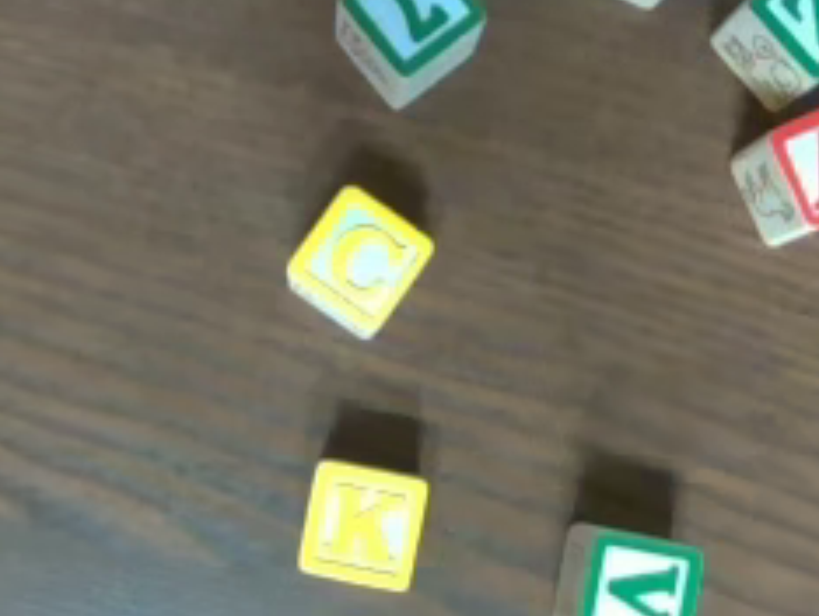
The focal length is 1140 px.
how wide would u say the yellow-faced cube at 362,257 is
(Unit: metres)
I'd say 0.030 metres.
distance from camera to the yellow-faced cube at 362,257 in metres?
About 0.304 metres from the camera.
